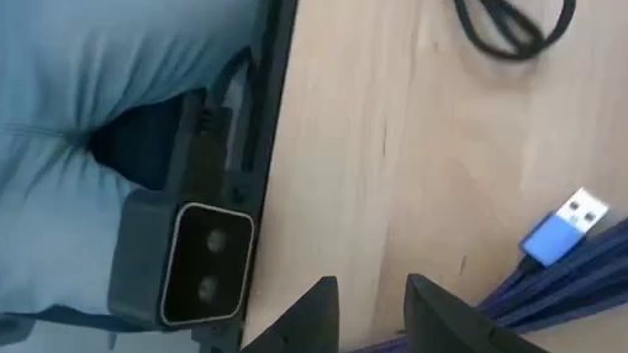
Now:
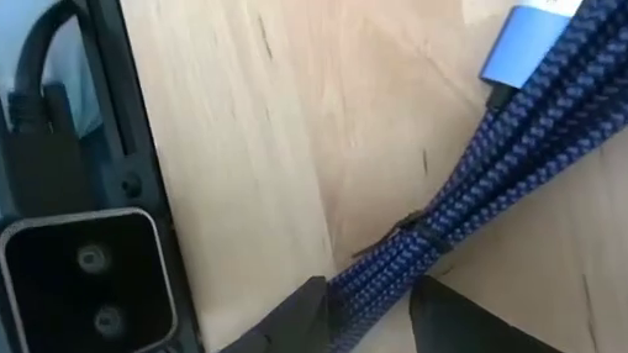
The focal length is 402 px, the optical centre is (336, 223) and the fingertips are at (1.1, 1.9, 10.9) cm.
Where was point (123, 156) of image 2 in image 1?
[244, 170]
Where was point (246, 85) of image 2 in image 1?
[358, 165]
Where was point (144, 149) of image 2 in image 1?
[261, 171]
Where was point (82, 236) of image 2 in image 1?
[214, 220]
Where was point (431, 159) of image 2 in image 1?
[468, 264]
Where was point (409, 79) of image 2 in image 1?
[472, 206]
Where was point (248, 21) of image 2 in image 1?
[377, 123]
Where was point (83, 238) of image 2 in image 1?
[216, 225]
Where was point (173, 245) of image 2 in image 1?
[253, 247]
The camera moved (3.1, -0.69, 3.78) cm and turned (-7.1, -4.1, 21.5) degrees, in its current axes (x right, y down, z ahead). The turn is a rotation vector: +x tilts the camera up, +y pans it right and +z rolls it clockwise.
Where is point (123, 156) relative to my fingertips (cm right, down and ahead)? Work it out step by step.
In image 1: (244, 170)
Lens distortion: small
Without the rotation = (244, 170) rotated by (7.1, 4.1, -21.5) degrees = (250, 153)
Parallax in x = 250 - 123 = 127 px
Pixels from centre = 250 - 336 = -86 px
Depth = (focal length · move right - pixels from centre · move ahead) / parallax = (402 · 3.1 - (-86) · 3.78) / 127 = (1246.2 - (-325.08)) / 127 = 1571.28 / 127 = 12.4 cm
Right of the camera = (x - centre x) · depth / focal length = (123 - 336) · 12.4 / 402 = -6.6 cm
Down from the camera = (y - centre y) · depth / focal length = (156 - 223) · 12.4 / 402 = -2.1 cm
From the fingertips = (right, down, depth) - fingertips = (-6.6, -2.1, 12.4) - (1.1, 1.9, 10.9) = (-7.7, -4.0, 1.5) cm
Would closing now pinch that exact spot? no
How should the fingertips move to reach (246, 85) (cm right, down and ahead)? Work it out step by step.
In image 1: (358, 165)
Lens distortion: small
Without the rotation = (358, 165) rotated by (7.1, 4.1, -21.5) degrees = (354, 104)
Parallax in x = 354 - 246 = 108 px
Pixels from centre = 354 - 336 = 18 px
Depth = (focal length · move right - pixels from centre · move ahead) / parallax = (402 · 3.1 - 18 · 3.78) / 108 = (1246.2 - 68.04) / 108 = 1178.16 / 108 = 10.9 cm
Right of the camera = (x - centre x) · depth / focal length = (246 - 336) · 10.9 / 402 = -2.4 cm
Down from the camera = (y - centre y) · depth / focal length = (85 - 223) · 10.9 / 402 = -3.7 cm
From the fingertips = (right, down, depth) - fingertips = (-2.4, -3.7, 10.9) - (1.1, 1.9, 10.9) = (-3.5, -5.6, 0.0) cm
Would closing now pinch that exact spot? no
